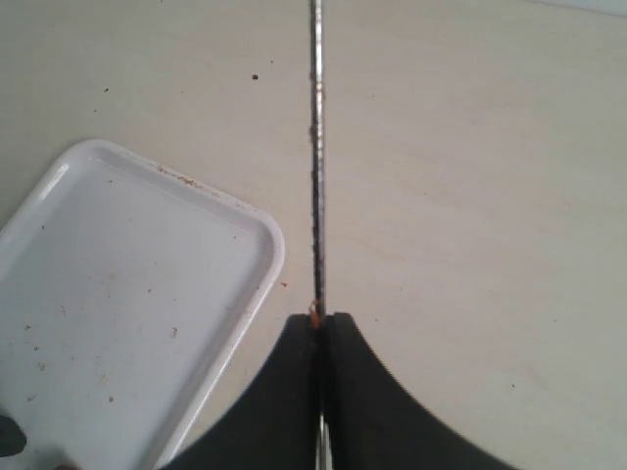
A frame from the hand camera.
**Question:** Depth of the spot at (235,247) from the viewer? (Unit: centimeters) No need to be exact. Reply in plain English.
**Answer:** The z-distance from the camera to the spot at (235,247) is 31 centimeters.

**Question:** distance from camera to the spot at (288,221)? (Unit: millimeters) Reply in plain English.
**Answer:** Measured from the camera, the spot at (288,221) is 307 millimeters away.

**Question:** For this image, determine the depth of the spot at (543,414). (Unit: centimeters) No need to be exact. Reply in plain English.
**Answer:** The z-distance from the camera to the spot at (543,414) is 23 centimeters.

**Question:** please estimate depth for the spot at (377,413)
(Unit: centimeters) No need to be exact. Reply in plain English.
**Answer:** The spot at (377,413) appears at a camera distance of 7 centimeters.

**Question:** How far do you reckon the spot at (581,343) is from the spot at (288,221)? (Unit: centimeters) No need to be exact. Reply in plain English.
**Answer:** Measured in 3D, the distance from the spot at (581,343) to the spot at (288,221) is 17 centimeters.

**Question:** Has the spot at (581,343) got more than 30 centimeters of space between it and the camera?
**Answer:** No

